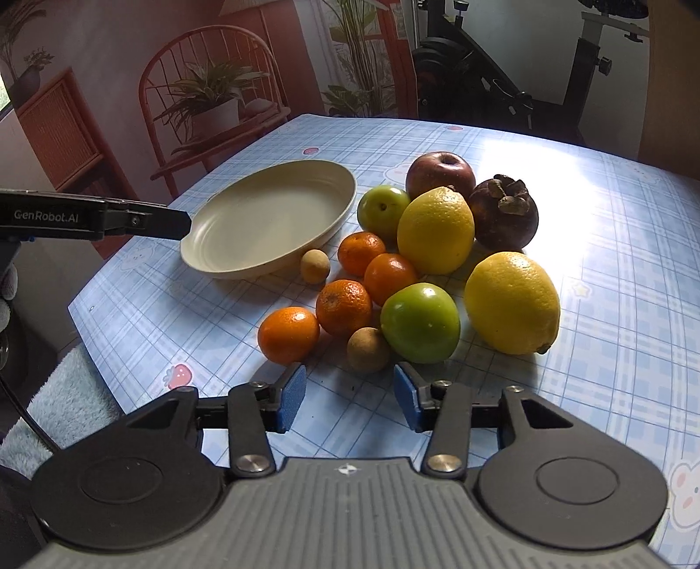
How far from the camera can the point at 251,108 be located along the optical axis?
0.82m

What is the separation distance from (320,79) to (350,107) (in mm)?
148

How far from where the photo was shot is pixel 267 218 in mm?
343

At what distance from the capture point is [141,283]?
13.13 inches

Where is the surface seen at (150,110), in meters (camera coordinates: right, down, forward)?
(-0.531, -0.482, 0.666)

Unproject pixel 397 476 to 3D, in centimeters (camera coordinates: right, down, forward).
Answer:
(0.9, 3.5, 5.3)

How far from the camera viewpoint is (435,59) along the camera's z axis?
37.34 inches

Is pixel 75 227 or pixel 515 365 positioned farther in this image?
pixel 515 365

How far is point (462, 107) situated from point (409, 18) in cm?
41.0

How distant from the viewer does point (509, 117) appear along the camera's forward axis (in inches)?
34.75

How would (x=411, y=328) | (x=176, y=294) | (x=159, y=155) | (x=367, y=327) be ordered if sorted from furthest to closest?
(x=159, y=155)
(x=176, y=294)
(x=367, y=327)
(x=411, y=328)

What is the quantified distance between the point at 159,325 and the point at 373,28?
1.08 meters

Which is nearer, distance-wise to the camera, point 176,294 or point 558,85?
point 176,294

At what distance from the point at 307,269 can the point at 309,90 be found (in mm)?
876

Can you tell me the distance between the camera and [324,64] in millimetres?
845

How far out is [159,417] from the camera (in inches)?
2.84

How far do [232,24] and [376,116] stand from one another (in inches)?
23.04

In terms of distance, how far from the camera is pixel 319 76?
0.86m

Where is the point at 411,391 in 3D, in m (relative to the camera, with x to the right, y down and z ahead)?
(0.021, 0.033, 0.102)

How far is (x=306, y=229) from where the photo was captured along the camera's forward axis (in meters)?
0.31

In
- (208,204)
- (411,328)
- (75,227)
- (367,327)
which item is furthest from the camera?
(208,204)
